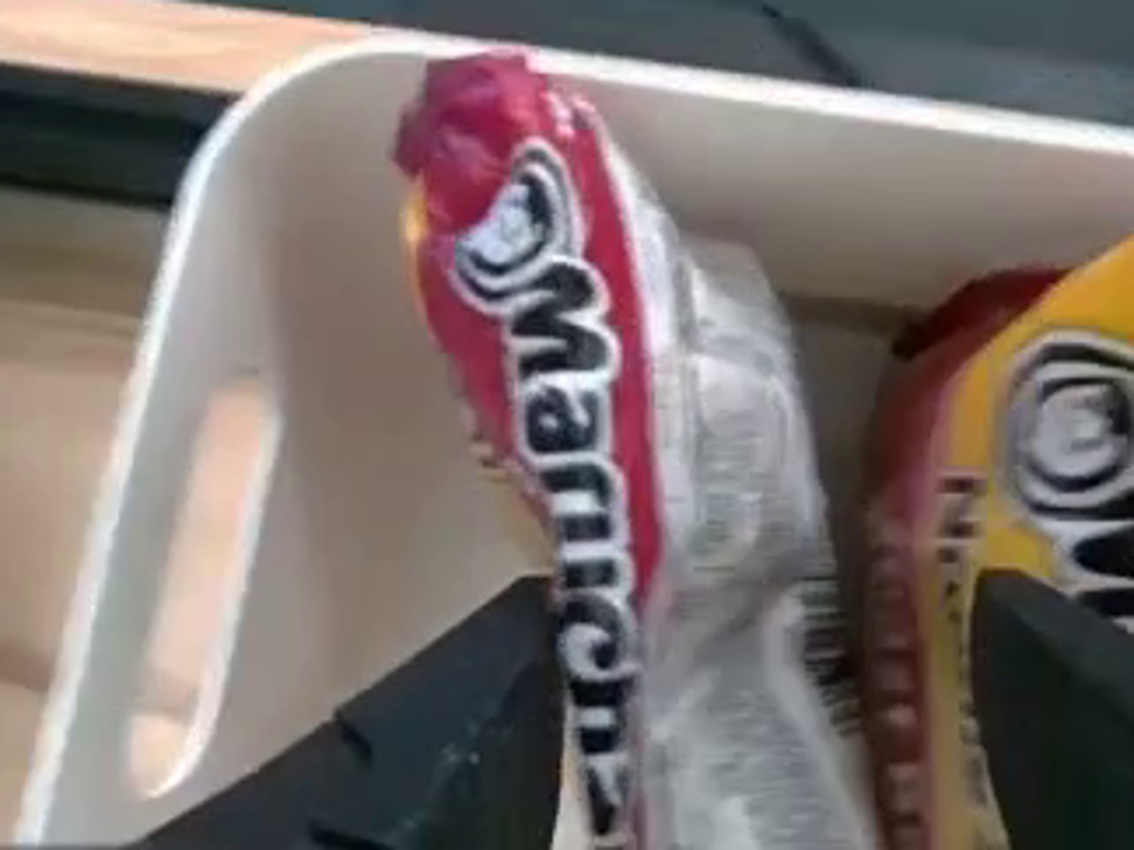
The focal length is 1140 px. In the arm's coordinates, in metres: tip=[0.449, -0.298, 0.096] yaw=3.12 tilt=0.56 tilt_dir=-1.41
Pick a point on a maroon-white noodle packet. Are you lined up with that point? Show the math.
Maroon-white noodle packet: at (635, 599)
Going straight down, the gripper lands at: (785, 621)
Offset right in the image ≈ -0.012 m
Offset up in the image ≈ 0.002 m
Image right, in the arm's axes = (cos(yaw), sin(yaw)) = (cos(3.12), sin(3.12)) = (-1.000, 0.022)
Image up, in the arm's axes = (-sin(yaw), cos(yaw)) = (-0.022, -1.000)
Move = offset right · image right + offset up · image up = -0.012 · (-1.000, 0.022) + 0.002 · (-0.022, -1.000) = (0.012, -0.002) m
Goal = tip + move = (0.449, -0.298) + (0.012, -0.002) = (0.461, -0.300) m
Length of the move = √(0.012² + (-0.002)²) = 0.012 m
Lined up (within 0.02 m)? 0.012 < 0.02, so yes
